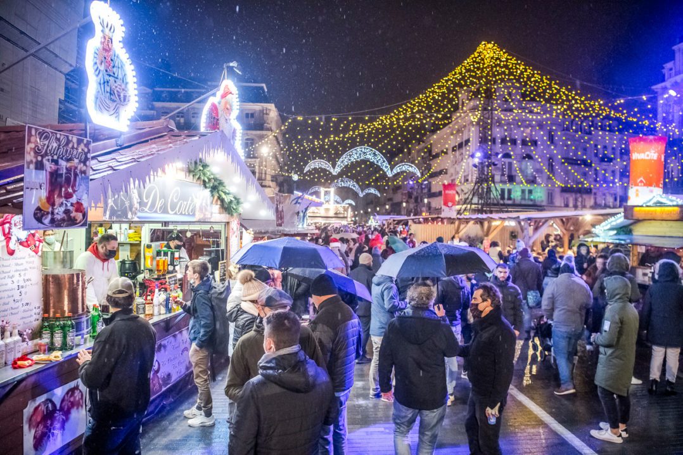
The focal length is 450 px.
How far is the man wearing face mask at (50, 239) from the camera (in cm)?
567.0
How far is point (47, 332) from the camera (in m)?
4.402
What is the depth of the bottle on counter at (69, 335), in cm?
446.1
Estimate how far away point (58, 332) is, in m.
4.395
